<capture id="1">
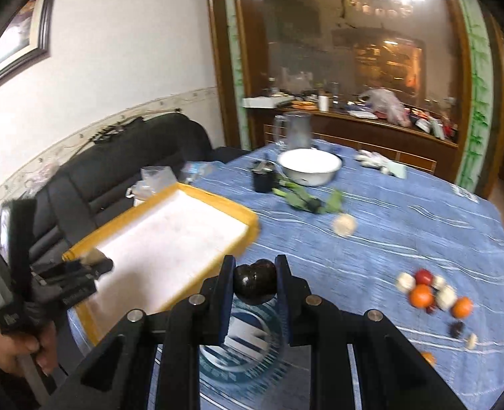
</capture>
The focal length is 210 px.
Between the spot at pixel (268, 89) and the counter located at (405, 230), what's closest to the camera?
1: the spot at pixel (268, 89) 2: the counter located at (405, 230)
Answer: 2
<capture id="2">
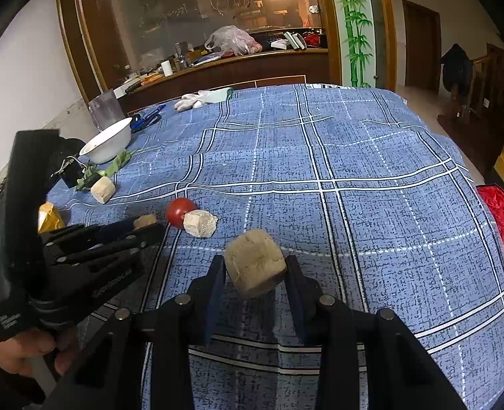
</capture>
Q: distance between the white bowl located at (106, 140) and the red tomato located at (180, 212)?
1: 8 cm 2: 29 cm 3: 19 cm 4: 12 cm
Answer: 2
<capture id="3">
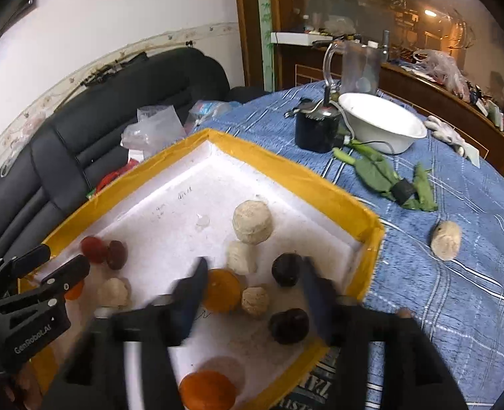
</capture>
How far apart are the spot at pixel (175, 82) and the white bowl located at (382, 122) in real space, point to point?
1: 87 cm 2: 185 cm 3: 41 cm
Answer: 1
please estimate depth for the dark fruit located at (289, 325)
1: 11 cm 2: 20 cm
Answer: 1
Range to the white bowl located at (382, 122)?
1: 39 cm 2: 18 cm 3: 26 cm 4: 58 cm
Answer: 3
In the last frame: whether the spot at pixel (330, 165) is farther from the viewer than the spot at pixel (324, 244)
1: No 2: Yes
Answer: 2
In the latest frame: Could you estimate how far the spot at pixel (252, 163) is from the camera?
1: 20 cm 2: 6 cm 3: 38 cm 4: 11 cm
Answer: 1
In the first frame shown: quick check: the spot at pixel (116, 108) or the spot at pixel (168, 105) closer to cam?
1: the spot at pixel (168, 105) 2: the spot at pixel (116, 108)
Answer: 2
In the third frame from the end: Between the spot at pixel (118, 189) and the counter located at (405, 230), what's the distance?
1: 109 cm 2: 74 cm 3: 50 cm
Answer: 1
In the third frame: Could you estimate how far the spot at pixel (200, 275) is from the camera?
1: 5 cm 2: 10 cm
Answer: 2
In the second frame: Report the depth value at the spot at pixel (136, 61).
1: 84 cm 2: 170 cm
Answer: 1
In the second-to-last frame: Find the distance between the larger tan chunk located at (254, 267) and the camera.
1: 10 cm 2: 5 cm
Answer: 1
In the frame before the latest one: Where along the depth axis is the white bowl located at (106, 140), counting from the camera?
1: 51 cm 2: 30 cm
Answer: 2
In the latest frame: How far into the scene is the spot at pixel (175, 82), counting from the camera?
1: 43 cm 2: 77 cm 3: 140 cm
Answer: 2
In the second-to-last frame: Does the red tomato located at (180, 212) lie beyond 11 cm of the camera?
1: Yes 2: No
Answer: 1
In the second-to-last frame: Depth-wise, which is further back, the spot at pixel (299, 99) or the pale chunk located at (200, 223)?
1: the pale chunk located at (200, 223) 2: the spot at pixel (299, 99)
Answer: 2
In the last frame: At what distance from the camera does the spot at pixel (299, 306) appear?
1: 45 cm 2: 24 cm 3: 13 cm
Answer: 3
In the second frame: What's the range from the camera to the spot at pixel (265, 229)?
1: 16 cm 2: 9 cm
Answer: 1
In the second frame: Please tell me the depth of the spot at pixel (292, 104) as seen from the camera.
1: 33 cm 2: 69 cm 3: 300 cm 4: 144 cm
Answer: 1
